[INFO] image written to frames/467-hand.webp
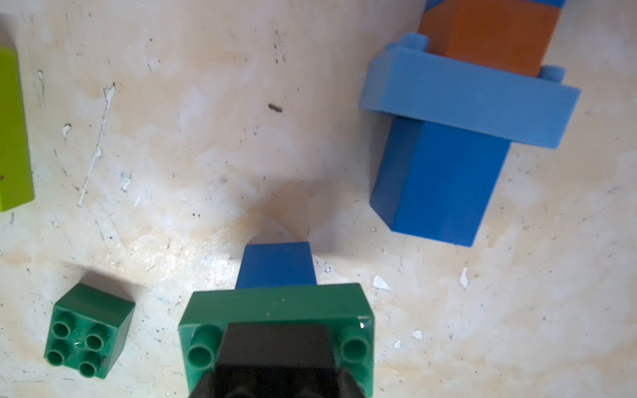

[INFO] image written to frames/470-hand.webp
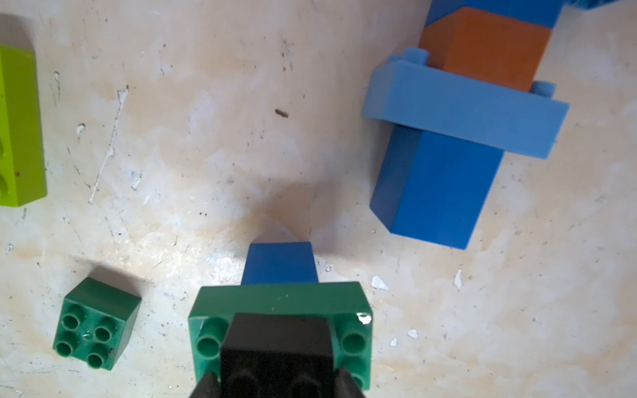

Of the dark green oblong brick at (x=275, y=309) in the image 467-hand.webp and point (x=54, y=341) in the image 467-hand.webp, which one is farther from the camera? point (x=54, y=341) in the image 467-hand.webp
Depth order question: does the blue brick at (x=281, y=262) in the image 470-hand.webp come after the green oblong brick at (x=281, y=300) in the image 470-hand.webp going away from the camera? yes
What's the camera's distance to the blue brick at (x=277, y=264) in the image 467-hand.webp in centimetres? 13.5
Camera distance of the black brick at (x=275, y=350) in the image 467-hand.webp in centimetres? 8.3
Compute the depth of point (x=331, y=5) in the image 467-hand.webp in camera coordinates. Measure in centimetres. 13.2
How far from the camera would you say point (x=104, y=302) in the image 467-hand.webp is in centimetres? 14.4
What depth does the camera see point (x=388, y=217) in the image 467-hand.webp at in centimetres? 12.9
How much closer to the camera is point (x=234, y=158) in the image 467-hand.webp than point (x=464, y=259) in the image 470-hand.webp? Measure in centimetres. 3.2
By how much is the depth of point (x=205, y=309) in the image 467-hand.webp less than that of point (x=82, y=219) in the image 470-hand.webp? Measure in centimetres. 4.5
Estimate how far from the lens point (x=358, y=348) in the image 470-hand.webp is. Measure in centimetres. 10.3
